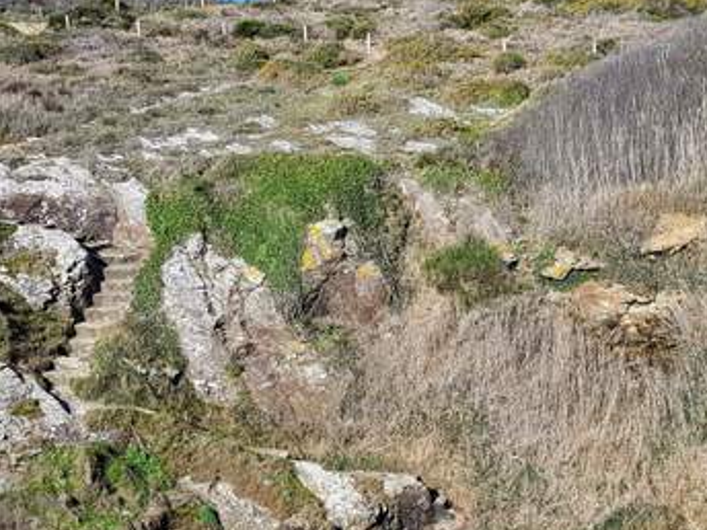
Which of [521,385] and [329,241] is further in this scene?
[329,241]

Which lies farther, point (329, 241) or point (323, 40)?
point (323, 40)

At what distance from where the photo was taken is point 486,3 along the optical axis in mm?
33225

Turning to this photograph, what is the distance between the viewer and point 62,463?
28.2ft

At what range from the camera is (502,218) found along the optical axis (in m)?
12.4

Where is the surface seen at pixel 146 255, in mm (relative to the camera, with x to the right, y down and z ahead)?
(-2551, -99, 12421)

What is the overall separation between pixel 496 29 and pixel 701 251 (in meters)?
18.4

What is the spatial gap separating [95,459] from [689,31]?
492 inches

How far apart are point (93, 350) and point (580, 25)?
20.7m

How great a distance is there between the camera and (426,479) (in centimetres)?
902

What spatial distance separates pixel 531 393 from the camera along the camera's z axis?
9556mm

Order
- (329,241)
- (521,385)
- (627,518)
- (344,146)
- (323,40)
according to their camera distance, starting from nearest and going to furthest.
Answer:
1. (627,518)
2. (521,385)
3. (329,241)
4. (344,146)
5. (323,40)

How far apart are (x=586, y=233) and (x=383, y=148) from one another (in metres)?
4.55

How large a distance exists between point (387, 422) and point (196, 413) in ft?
6.49

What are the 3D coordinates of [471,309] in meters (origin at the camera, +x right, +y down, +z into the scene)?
(1.39, 0.51, 11.07)

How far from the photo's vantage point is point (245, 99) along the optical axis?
1989 centimetres

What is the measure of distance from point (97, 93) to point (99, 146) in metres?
4.50

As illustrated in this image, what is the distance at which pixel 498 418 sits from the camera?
944cm

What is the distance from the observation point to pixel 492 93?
1936 centimetres

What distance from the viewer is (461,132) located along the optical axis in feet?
53.9

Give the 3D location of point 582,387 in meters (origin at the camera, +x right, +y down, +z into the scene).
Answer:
(2.33, 1.24, 9.47)

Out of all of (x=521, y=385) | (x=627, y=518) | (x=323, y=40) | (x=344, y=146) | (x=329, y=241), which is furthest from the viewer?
(x=323, y=40)

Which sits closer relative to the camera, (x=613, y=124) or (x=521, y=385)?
(x=521, y=385)
